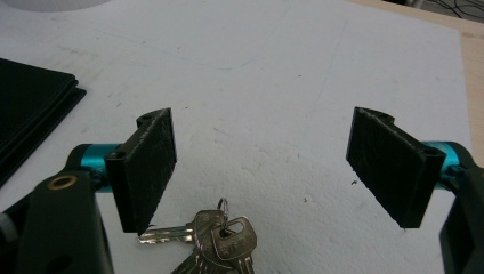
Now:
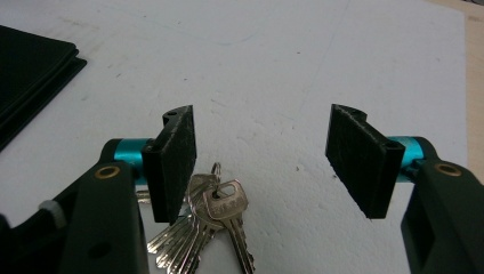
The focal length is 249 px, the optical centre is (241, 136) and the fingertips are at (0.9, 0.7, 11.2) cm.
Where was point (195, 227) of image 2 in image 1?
[203, 269]
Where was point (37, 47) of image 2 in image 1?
[35, 79]
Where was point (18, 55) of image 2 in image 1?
[16, 88]
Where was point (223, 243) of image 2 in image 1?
out of view
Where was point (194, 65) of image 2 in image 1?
[195, 92]
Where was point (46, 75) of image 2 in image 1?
[45, 109]
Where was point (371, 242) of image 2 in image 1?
out of view
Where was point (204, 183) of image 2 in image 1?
[211, 219]
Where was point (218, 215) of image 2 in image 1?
[227, 255]
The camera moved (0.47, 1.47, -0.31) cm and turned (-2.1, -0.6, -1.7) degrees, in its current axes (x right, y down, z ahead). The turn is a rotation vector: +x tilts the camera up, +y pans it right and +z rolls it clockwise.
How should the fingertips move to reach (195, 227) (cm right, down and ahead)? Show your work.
Same point in image 1: (203, 269)
Lens distortion: small
Corrected for the turn = (203, 269) rotated by (2.1, 0.6, 1.7) degrees = (203, 256)
Disparity in y = 256 − 227 = 29 px
Pixels from centre = 256 − 136 = 120 px
Depth = (focal length × move down − pixels from centre × move ahead) / disparity = (249 × 1.47 − 120 × (-0.31)) / 29 = (366.03 − (-37.2)) / 29 = 403.23 / 29 = 13.9 cm
Right of the camera = (x − centre x) × depth / focal length = (195 − 241) × 13.9 / 249 = -2.6 cm
Down from the camera = (y − centre y) × depth / focal length = (227 − 136) × 13.9 / 249 = 5.1 cm
Offset = (right, down, depth) − fingertips = (-2.6, 5.1, 13.9) − (0.9, 0.7, 11.2) = (-3.5, 4.4, 2.7) cm
Between the fingers? no
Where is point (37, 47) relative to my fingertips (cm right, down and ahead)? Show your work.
Same point in image 1: (35, 79)
Lens distortion: small
Corrected for the turn = (35, 79) rotated by (2.1, 0.6, 1.7) degrees = (39, 64)
Disparity in y = 64 − 47 = 17 px
Pixels from centre = 64 − 136 = -72 px
Depth = (focal length × move down − pixels from centre × move ahead) / disparity = (249 × 1.47 − (-72) × (-0.31)) / 17 = (366.03 − 22.32) / 17 = 343.71 / 17 = 20.2 cm
Right of the camera ≈ -16.8 cm
Down from the camera ≈ -7.3 cm
Offset = (right, down, depth) − fingertips = (-16.8, -7.3, 20.2) − (0.9, 0.7, 11.2) = (-17.7, -8.0, 9.0) cm
Between the fingers? no
